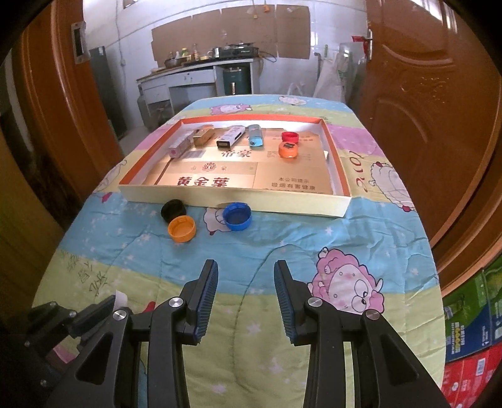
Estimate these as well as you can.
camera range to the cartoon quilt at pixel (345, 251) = 17.7 centimeters.
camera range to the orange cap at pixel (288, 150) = 27.2 centimeters.
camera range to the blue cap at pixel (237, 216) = 21.2 centimeters.
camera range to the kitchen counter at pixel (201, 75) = 136.5 centimeters.
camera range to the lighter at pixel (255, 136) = 31.3 centimeters.
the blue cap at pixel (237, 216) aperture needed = 3.1 centimeters.
